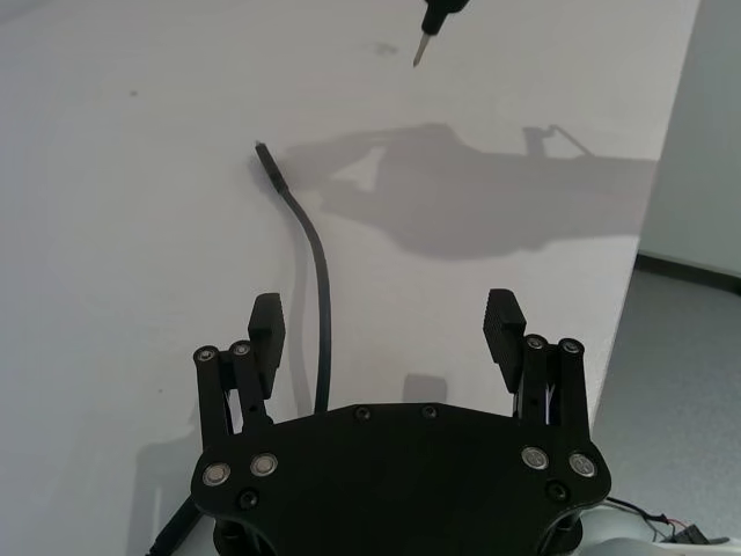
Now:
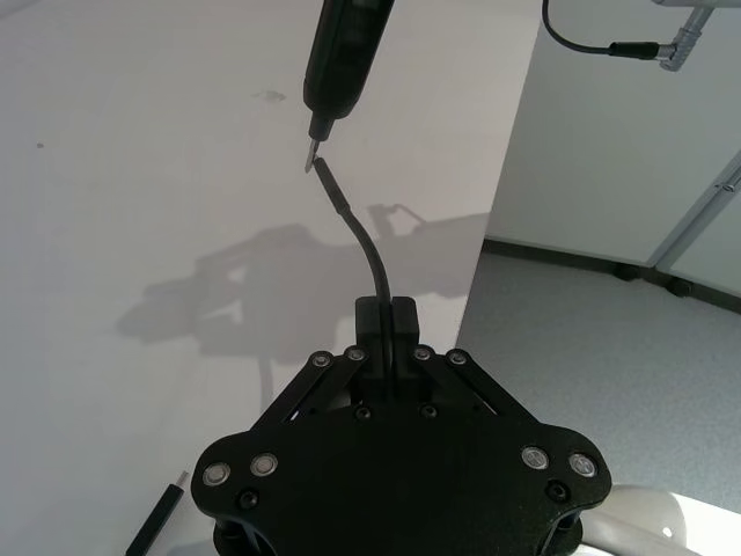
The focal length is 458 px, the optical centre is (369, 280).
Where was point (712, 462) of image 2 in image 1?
out of view
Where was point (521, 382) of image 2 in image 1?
[614, 404]
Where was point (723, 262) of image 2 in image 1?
out of view
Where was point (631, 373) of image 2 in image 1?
out of view
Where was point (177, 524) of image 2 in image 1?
hidden
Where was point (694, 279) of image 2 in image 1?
out of view
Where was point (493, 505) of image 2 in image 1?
on the gripper
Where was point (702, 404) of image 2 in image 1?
out of view
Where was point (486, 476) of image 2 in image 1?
on the gripper
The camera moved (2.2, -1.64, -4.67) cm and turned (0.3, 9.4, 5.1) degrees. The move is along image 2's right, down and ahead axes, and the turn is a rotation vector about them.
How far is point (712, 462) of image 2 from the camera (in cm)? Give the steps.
In image 1: out of view, so can't triangulate
Depth ≈ 105.9 cm
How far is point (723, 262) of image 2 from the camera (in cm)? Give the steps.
In image 1: out of view, so can't triangulate
Depth ≈ 120.8 cm
